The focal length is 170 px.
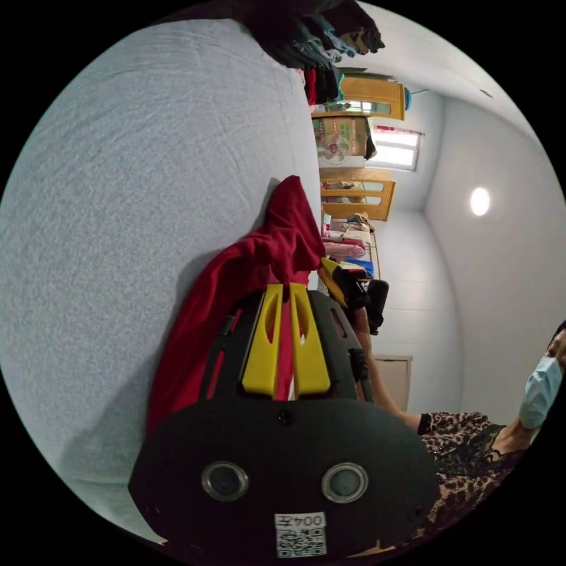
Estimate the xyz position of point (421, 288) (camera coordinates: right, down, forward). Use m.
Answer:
(2.150, -0.013, 2.137)

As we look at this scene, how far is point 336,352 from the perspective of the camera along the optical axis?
75 millimetres

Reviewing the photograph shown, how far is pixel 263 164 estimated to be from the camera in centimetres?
19.2

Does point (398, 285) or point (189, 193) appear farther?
point (398, 285)

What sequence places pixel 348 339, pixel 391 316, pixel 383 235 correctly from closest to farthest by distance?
pixel 348 339 → pixel 391 316 → pixel 383 235

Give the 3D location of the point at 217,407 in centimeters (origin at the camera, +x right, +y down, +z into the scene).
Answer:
(-2.4, 4.1, 4.7)

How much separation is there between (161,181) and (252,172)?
0.127 meters

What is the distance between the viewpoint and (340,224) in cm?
265.8

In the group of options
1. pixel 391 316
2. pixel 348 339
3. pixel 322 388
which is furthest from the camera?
pixel 391 316

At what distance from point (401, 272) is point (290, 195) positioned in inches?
111.99

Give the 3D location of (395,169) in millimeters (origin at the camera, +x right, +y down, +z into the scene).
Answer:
(2161, -2356, 2354)

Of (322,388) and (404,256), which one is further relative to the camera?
(404,256)

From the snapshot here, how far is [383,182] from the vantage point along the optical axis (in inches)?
87.84

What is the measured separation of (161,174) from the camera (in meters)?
0.070

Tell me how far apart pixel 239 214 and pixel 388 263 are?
292.9 cm

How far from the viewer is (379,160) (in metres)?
2.373

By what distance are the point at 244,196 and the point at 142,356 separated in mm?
172

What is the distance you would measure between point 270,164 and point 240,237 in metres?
0.145

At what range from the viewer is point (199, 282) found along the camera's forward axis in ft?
0.361

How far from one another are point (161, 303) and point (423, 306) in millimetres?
2900

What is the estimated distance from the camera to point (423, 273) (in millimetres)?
2232

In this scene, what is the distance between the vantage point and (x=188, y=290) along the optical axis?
4.26 inches

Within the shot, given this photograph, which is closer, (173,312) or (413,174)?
(173,312)
